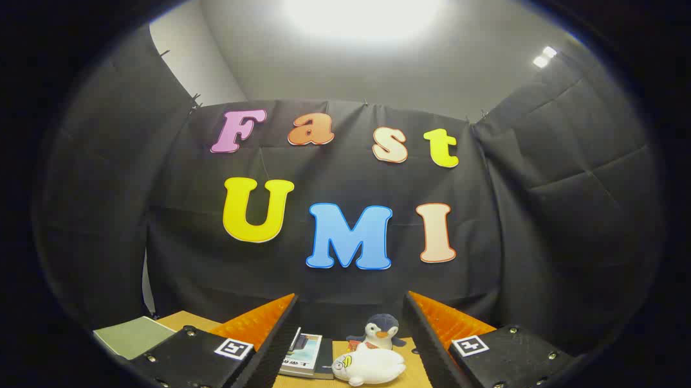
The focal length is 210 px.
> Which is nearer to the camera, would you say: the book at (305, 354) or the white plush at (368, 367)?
the white plush
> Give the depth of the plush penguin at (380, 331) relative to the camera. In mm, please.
approx. 471mm
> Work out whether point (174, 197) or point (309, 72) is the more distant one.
point (309, 72)
